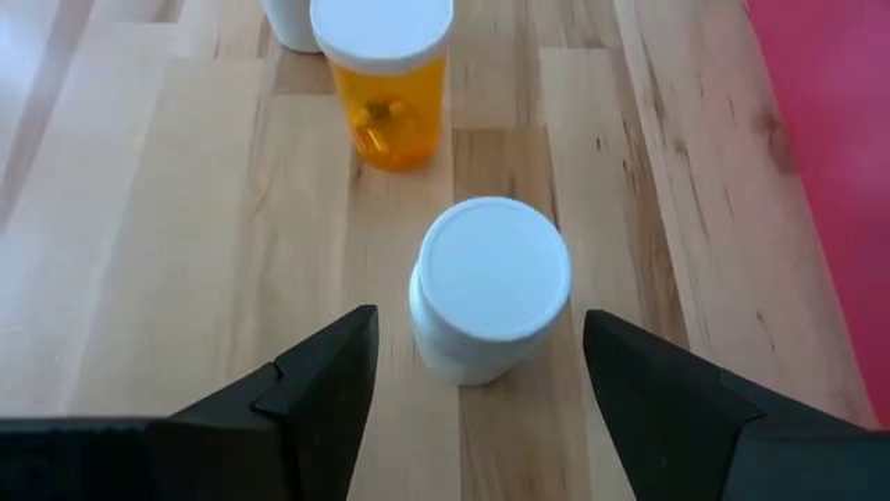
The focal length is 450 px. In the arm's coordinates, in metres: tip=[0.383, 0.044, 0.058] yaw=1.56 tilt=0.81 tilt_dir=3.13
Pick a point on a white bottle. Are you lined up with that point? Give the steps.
White bottle: at (490, 285)
Spot straight below the gripper: (489, 333)
Gap right in the image: about -0.001 m
Gap up in the image: about 0.006 m
Image right, in the arm's axes = (cos(yaw), sin(yaw)) = (cos(1.56), sin(1.56)) = (0.011, 1.000)
Image up, in the arm's axes = (-sin(yaw), cos(yaw)) = (-1.000, 0.011)
Move = gap right * image right + gap up * image up = -0.001 * (0.011, 1.000) + 0.006 * (-1.000, 0.011) = (-0.006, -0.001) m
New position = tip + move = (0.383, 0.044) + (-0.006, -0.001) = (0.377, 0.043) m
Distance to move = sqrt((-0.006)^2 + (-0.001)^2) = 0.006 m
Lined up (within 0.02 m)? 0.006 < 0.02, so yes
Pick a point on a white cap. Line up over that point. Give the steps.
White cap: at (381, 36)
Spot straight below the gripper: (489, 333)
Gap right in the image: about -0.030 m
Gap up in the image: about 0.086 m
Image right, in the arm's axes = (cos(yaw), sin(yaw)) = (cos(1.56), sin(1.56)) = (0.011, 1.000)
Image up, in the arm's axes = (-sin(yaw), cos(yaw)) = (-1.000, 0.011)
Move = gap right * image right + gap up * image up = -0.030 * (0.011, 1.000) + 0.086 * (-1.000, 0.011) = (-0.086, -0.029) m
New position = tip + move = (0.383, 0.044) + (-0.086, -0.029) = (0.297, 0.015) m
Distance to move = sqrt((-0.086)^2 + (-0.029)^2) = 0.091 m
Lined up before moving (within 0.02 m)? 0.091 >= 0.02, so no
